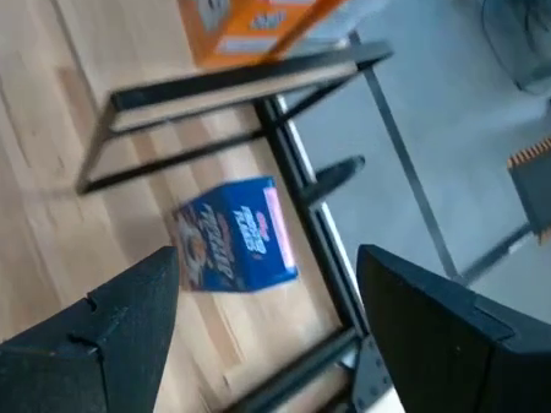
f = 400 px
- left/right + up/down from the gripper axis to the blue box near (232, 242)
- 1.2 cm to the left; 6.7 cm down
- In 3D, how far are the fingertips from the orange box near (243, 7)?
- 12.8 cm
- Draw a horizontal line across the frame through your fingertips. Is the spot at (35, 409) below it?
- yes
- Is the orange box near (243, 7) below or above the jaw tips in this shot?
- above
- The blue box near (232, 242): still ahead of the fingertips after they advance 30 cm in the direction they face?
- no
